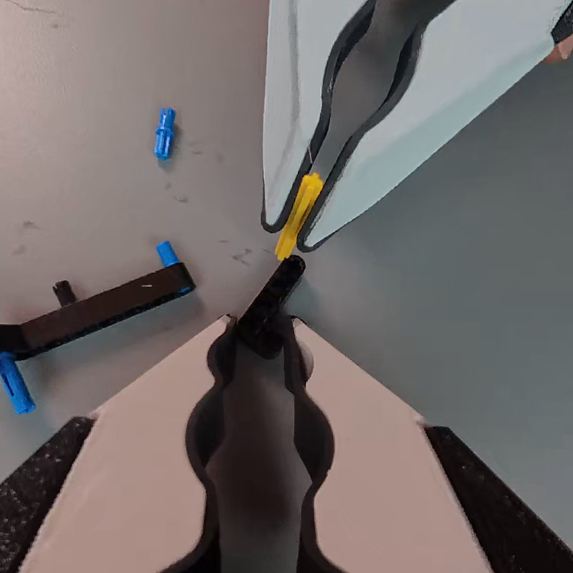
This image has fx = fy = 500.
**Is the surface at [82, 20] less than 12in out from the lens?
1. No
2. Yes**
2. Yes

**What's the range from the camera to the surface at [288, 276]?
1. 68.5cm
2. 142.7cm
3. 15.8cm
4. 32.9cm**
3. 15.8cm

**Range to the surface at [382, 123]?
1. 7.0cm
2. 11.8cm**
2. 11.8cm

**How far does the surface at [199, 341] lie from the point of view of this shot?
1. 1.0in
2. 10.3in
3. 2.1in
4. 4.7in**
4. 4.7in

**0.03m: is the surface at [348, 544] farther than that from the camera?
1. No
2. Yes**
2. Yes

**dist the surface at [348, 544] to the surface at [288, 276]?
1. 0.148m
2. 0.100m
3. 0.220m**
2. 0.100m

